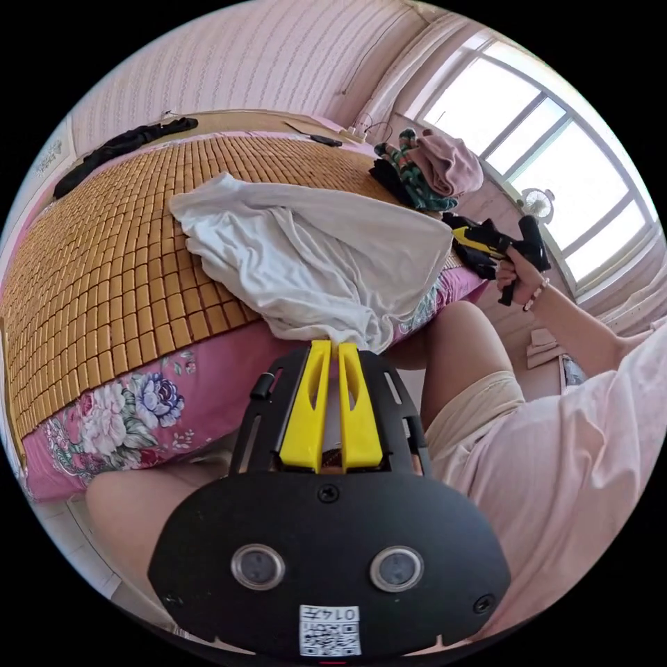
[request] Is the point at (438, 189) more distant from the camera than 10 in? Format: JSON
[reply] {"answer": true}
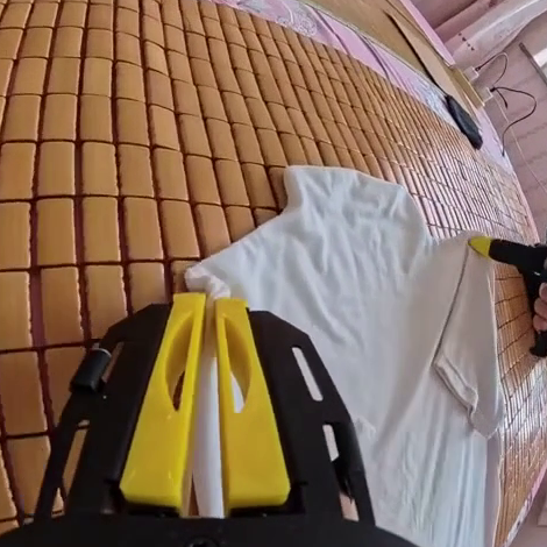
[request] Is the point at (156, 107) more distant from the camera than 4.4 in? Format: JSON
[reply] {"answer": true}
